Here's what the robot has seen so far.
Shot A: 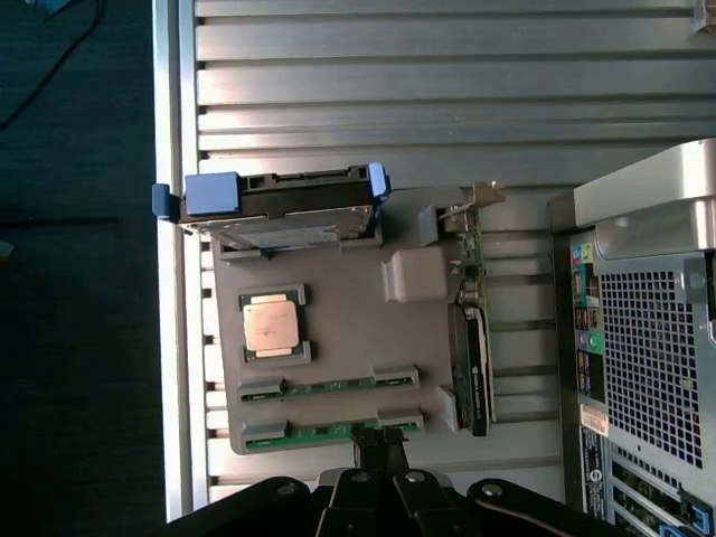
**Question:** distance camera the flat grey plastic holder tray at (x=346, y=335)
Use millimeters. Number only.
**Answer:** 372

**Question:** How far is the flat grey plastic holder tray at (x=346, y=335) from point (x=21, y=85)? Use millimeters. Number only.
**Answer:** 1447

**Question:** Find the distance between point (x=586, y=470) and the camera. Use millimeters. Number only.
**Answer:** 365

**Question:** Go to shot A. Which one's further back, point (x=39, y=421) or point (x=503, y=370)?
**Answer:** point (x=39, y=421)

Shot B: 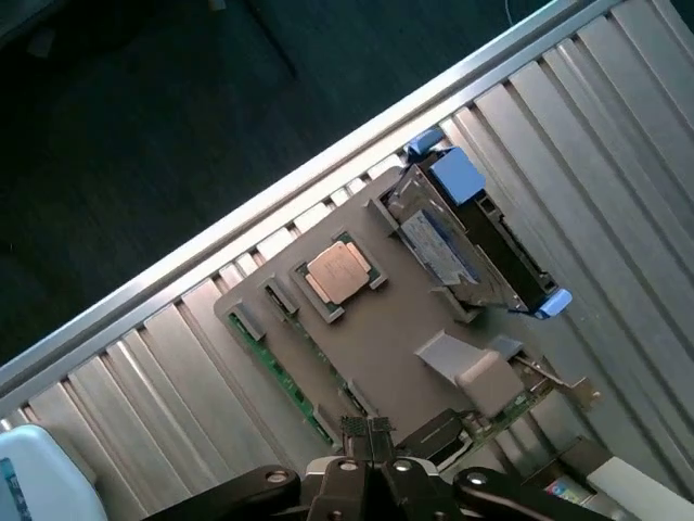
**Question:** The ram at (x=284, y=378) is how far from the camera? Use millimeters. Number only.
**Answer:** 356

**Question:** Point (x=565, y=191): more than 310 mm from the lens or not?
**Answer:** Yes.

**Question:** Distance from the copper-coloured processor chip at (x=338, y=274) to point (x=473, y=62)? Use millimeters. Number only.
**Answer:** 236

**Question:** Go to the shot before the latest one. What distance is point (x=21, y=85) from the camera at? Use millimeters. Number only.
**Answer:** 1267

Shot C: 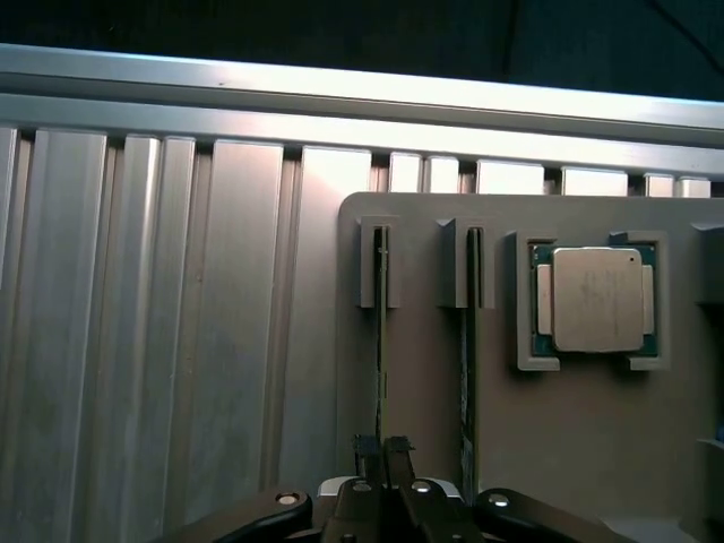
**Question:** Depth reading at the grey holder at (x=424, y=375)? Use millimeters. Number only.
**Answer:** 191

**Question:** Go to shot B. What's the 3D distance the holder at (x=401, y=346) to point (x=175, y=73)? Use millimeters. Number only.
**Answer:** 1233

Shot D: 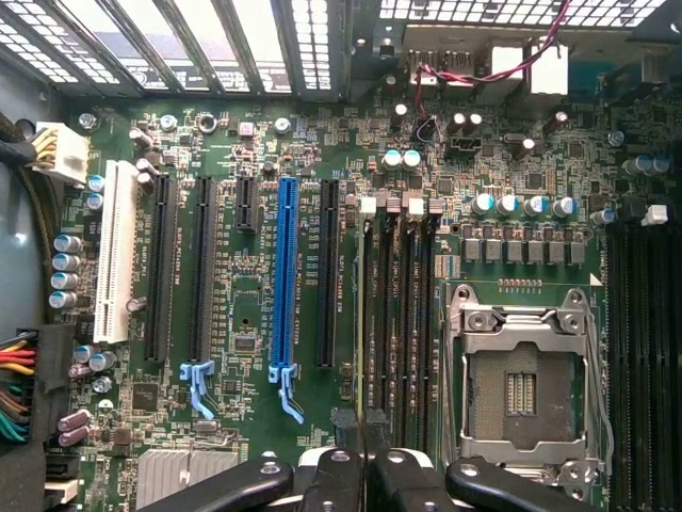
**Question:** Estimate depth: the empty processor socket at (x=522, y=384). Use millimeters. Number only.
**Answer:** 203

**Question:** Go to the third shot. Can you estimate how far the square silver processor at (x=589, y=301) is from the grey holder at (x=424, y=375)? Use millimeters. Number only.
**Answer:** 74

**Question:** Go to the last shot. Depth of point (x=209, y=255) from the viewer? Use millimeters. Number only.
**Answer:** 207

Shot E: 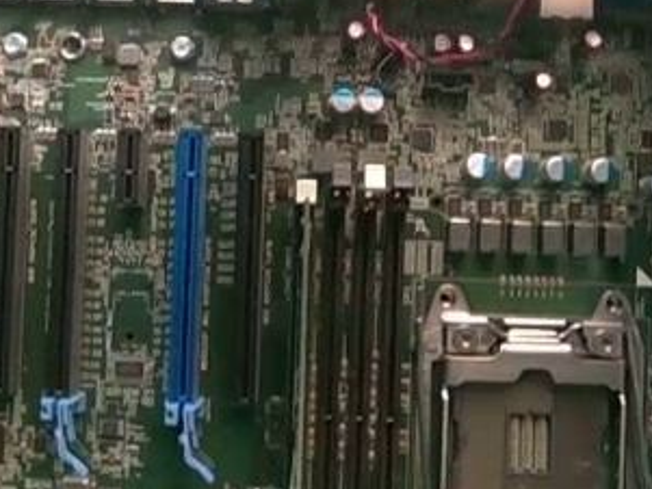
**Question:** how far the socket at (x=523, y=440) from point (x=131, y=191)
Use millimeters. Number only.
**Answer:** 156

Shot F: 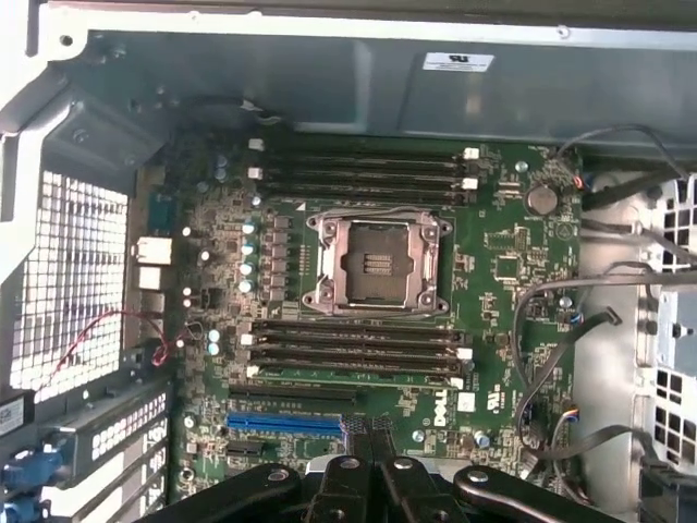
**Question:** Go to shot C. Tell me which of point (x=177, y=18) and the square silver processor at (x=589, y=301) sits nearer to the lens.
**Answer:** square silver processor at (x=589, y=301)

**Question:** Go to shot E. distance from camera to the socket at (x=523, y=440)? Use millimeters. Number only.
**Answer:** 296

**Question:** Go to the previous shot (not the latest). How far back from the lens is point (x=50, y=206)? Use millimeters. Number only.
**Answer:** 288

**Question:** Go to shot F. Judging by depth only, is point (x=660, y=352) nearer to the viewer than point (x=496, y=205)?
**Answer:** Yes.

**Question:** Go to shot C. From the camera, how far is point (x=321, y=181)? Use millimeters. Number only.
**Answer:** 200

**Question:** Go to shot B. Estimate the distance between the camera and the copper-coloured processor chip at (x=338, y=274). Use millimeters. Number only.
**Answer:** 360

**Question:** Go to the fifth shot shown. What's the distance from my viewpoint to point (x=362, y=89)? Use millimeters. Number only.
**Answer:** 294

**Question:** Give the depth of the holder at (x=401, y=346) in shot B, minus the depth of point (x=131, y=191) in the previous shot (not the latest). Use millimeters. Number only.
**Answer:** 89

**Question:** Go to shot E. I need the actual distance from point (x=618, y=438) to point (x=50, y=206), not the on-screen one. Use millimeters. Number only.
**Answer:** 208

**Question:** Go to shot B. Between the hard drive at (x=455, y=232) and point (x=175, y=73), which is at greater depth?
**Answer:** point (x=175, y=73)

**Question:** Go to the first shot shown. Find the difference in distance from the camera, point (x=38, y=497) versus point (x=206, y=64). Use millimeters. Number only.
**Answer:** 811

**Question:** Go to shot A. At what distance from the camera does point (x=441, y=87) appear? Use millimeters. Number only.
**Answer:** 393

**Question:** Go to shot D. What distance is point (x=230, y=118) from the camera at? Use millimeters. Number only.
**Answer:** 215

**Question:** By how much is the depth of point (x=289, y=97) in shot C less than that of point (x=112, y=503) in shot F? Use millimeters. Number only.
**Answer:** 38

